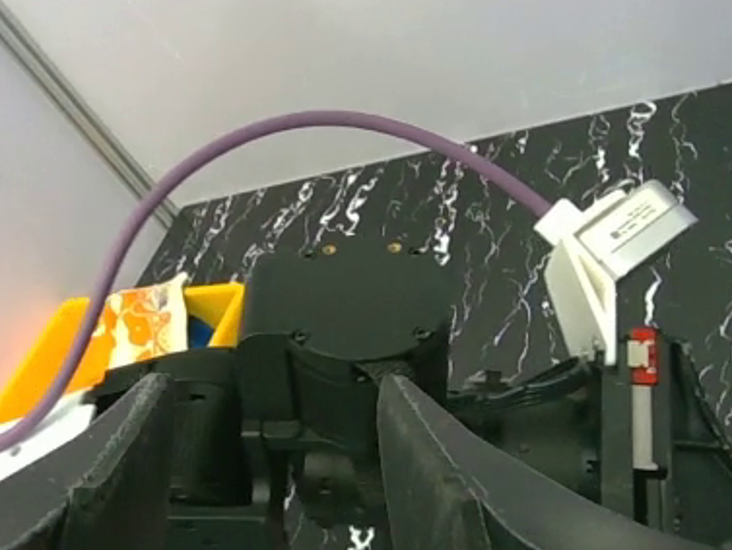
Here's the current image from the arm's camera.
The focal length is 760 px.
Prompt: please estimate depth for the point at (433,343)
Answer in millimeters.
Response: Approx. 234 millimeters.

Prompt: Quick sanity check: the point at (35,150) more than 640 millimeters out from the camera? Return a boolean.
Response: True

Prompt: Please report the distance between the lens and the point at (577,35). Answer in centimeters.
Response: Approx. 83.6 centimeters.

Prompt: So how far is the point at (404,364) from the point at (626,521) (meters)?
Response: Approx. 0.148 meters.

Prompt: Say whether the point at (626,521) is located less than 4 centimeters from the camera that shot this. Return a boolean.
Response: False

